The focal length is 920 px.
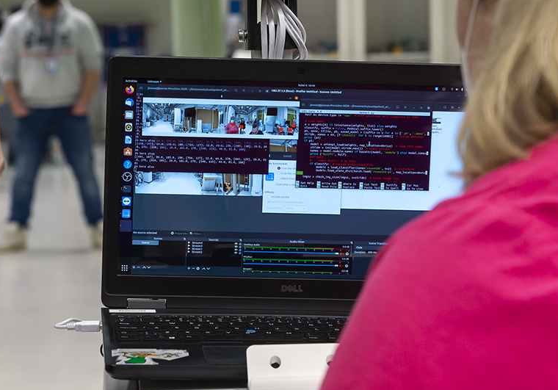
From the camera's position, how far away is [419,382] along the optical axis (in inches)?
19.0

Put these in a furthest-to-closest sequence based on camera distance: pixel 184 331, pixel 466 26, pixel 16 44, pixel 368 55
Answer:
pixel 368 55
pixel 16 44
pixel 184 331
pixel 466 26

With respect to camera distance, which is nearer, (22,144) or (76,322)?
(76,322)

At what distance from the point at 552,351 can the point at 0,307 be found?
3649 mm

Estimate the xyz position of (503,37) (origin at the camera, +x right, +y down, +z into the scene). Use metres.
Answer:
(0.14, -0.10, 0.57)

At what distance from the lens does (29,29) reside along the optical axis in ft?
16.3

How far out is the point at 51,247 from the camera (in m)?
5.16

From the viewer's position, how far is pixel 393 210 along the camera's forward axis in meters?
1.17

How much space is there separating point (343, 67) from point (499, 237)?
2.18 ft

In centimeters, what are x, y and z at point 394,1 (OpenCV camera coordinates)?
(80, -134, 640)

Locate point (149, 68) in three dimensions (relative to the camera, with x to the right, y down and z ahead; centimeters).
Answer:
(-16, -16, 111)

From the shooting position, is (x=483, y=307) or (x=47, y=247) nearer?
(x=483, y=307)

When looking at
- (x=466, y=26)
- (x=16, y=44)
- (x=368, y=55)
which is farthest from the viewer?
(x=368, y=55)

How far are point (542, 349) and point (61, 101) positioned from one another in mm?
4767

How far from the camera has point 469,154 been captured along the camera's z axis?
1.90 ft

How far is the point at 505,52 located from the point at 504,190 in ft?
0.34

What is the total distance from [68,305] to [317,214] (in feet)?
9.51

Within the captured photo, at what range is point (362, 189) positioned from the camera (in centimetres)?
116

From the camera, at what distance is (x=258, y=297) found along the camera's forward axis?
3.77ft

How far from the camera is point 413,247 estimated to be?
0.51 m

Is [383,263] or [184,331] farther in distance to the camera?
[184,331]

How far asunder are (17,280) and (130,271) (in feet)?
11.1

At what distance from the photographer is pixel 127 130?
111cm
